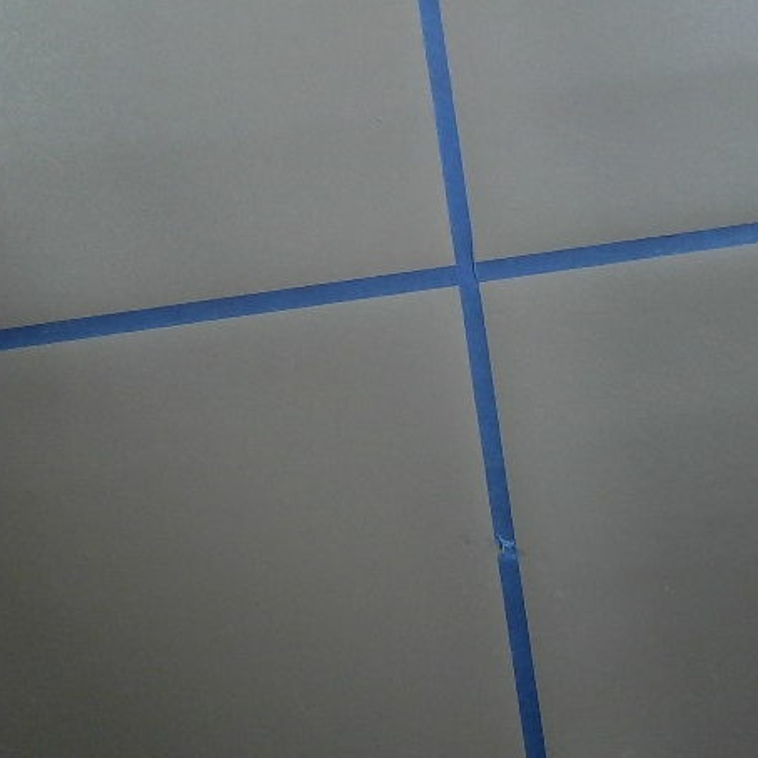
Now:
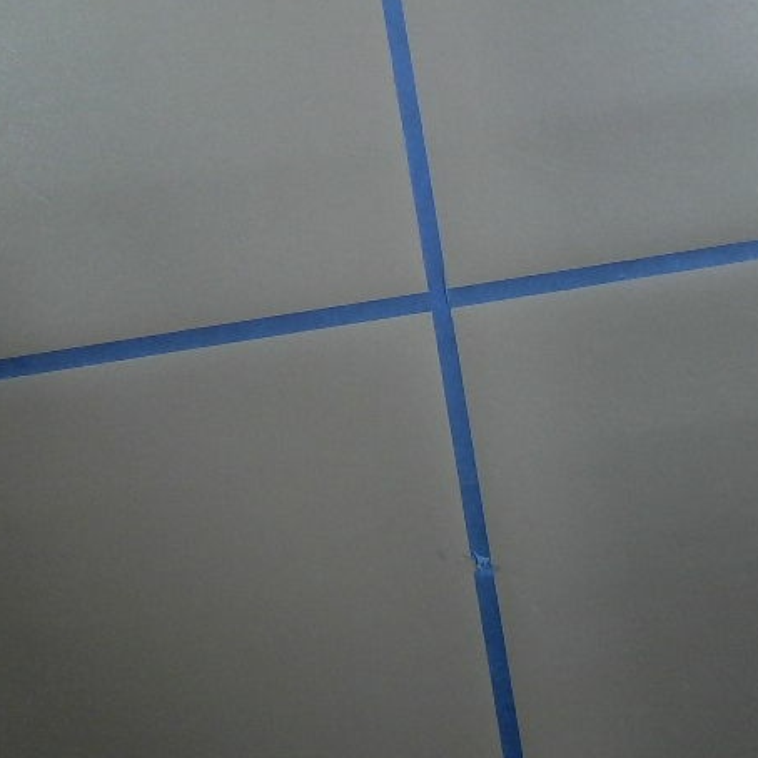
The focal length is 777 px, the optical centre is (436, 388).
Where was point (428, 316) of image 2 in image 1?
[454, 290]
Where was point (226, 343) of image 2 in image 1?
[243, 315]
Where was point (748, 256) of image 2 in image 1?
out of view
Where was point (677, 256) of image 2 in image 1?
[715, 232]
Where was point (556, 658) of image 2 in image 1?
[581, 646]
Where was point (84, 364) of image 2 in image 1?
[95, 335]
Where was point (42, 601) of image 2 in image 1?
[51, 580]
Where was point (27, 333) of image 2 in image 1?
[36, 301]
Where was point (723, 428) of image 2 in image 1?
out of view
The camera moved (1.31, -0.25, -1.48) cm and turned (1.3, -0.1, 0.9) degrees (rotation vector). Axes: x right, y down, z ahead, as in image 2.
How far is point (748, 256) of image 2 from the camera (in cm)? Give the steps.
In image 1: out of view, so can't triangulate
Estimated depth ≈ 39.4 cm
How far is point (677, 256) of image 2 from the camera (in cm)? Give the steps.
In image 1: (715, 232)
Lens distortion: small
With the camera's turn undone = (715, 232) rotated by (-1.3, 0.1, -0.9) degrees = (713, 246)
Shift in x = 713 - 677 = 36 px
Pixels from centre = 713 - 436 = 277 px
Depth = (focal length * move right - pixels from centre * move ahead) / shift = (777 * 1.31 - 277 * (-1.48)) / 36 = (1017.87 - (-409.96)) / 36 = 1427.83 / 36 = 39.7 cm
